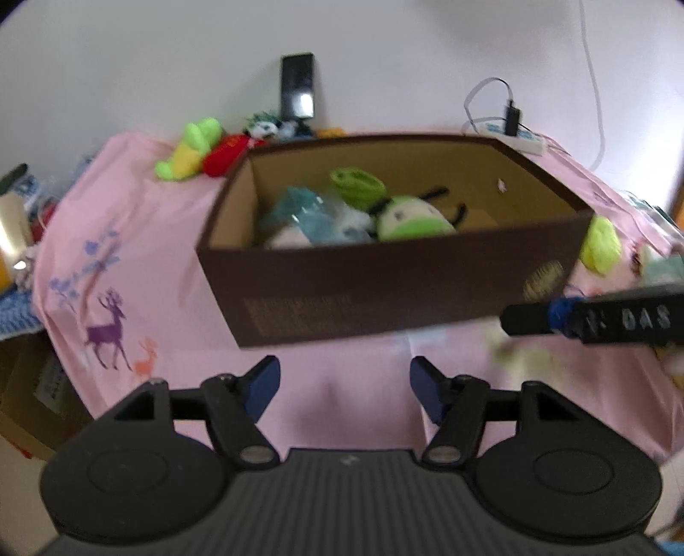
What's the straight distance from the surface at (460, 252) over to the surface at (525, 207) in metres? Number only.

0.181

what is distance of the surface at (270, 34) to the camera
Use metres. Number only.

0.511

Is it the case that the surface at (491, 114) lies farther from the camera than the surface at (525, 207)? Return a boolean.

True

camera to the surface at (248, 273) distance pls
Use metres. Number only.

0.194

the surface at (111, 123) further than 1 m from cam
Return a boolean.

False

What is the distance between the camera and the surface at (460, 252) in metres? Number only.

0.199

